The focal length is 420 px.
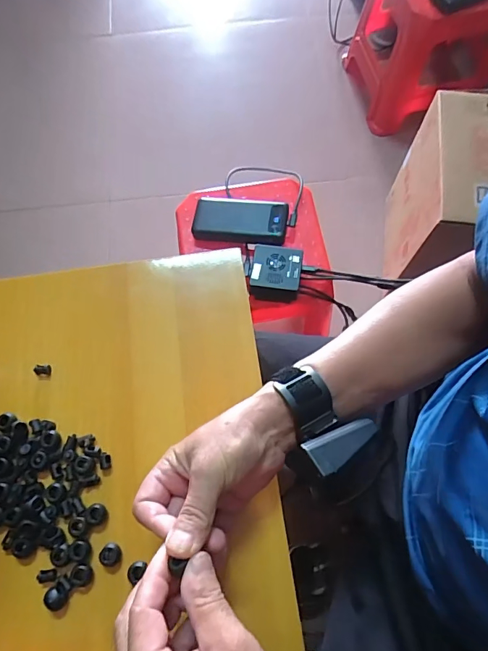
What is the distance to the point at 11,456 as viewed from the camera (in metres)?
0.367

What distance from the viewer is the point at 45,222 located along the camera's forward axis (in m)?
1.033

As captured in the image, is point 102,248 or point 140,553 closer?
point 140,553

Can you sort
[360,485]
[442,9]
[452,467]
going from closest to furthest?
[452,467]
[360,485]
[442,9]

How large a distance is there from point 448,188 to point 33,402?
0.657 m

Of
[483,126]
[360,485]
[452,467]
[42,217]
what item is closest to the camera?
[452,467]

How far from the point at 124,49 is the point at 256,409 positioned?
1.109 meters

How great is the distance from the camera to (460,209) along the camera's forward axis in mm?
665

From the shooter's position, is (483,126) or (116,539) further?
(483,126)

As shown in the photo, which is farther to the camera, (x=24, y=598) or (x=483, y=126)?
(x=483, y=126)

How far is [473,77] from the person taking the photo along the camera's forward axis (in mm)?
992

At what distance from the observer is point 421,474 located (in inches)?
14.42

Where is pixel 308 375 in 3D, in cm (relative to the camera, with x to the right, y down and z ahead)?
(5.1, 4.1, 33.6)

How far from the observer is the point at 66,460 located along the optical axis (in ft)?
1.203

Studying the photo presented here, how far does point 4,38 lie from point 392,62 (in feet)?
3.148

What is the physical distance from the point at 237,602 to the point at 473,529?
193 mm

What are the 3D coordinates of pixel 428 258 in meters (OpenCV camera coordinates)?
(0.313, -0.111, 0.725)

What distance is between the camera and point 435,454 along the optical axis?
35.6cm

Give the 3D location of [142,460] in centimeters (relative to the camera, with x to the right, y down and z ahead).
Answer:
(-9.2, 12.4, 37.5)

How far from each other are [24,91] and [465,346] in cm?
118.5

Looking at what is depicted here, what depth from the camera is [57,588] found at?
333mm

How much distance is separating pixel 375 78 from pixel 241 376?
0.982 meters

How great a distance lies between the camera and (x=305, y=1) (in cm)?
141.0
